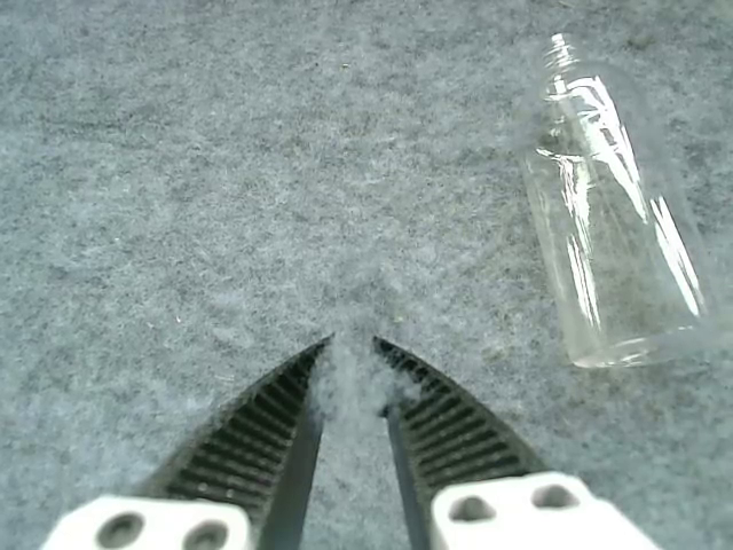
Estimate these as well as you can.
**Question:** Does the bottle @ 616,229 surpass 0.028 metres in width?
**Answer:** Yes.

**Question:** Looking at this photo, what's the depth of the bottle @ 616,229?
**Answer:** 15 centimetres.

